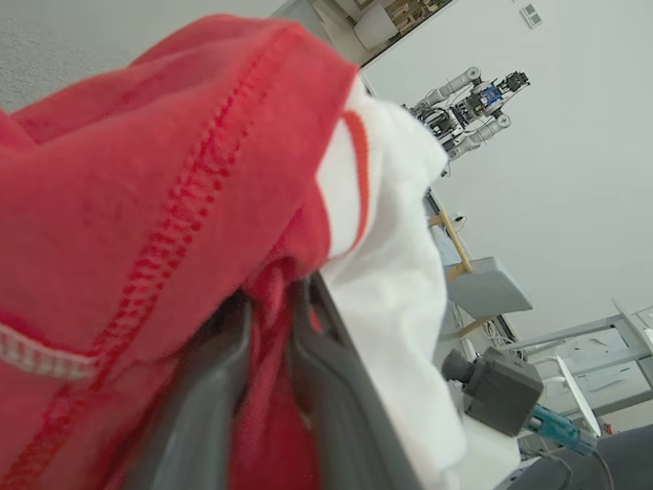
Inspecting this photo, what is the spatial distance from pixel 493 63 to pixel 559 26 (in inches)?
20.13

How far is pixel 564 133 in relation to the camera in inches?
149.15

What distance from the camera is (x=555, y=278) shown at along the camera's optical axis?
12.879 feet

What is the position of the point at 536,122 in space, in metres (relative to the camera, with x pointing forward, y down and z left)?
(3.817, -0.931, -1.571)

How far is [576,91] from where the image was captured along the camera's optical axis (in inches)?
147.03

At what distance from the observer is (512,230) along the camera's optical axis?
13.139ft

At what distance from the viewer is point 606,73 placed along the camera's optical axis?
365.0cm

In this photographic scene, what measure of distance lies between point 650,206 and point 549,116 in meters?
0.95

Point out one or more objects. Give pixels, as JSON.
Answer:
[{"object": "garment", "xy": [24, 238]}]

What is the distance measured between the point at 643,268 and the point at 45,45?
4.21 metres

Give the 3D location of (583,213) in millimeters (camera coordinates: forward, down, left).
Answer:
(3804, -237, -1906)

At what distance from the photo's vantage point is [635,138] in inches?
143.11

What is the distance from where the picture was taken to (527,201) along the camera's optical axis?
12.920ft

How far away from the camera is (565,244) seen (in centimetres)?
387.5

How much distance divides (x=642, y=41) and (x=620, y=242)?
1.41 meters
